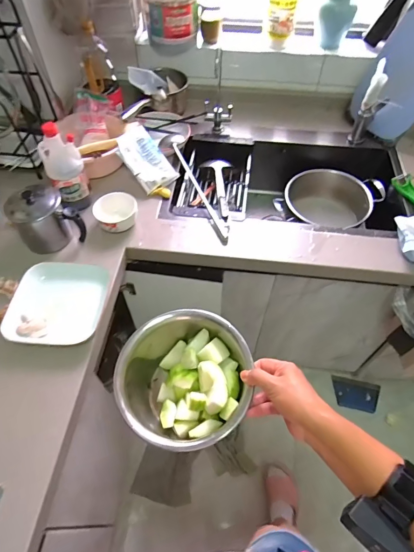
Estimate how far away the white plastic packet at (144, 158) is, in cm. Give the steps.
Edges: (126, 126), (169, 185)
Physical size ≈ 19.9 cm
Size in pixels = sqrt((169 - 126)^2 + (185 - 126)^2) = 73 px
Focal length ≈ 350 px
Distance from the camera = focal length * physical size / size in pixels = 350 * 19.9 / 73 = 95.4 cm
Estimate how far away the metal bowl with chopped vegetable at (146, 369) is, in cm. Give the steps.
Edges: (183, 308), (182, 451)
Physical size ≈ 21.2 cm
Size in pixels = sqrt((183 - 182)^2 + (451 - 308)^2) = 143 px
Distance from the camera = focal length * physical size / size in pixels = 350 * 21.2 / 143 = 51.9 cm
